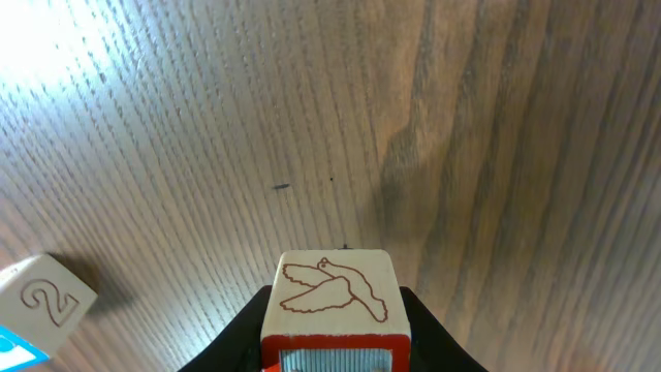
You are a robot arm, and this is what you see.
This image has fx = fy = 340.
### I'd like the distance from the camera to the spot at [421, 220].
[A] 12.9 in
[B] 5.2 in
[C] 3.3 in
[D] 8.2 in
[B] 5.2 in

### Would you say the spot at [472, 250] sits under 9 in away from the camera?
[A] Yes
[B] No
[A] Yes

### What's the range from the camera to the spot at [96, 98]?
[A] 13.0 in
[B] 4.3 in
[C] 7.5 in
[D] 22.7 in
[B] 4.3 in

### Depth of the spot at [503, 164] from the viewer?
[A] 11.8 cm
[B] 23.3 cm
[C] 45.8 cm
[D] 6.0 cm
[A] 11.8 cm

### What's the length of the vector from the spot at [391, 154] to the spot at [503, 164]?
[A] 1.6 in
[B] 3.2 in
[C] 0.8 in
[A] 1.6 in

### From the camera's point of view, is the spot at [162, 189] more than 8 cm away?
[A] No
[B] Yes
[B] Yes

